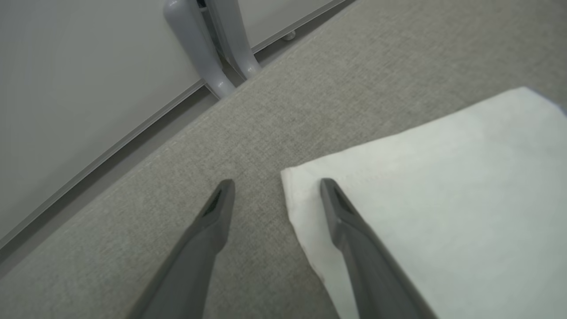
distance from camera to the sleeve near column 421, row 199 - 3.9 in
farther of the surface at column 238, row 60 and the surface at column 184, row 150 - The surface at column 238, row 60
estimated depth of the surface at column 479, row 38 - 4.9 in
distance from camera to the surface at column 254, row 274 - 3.7 in
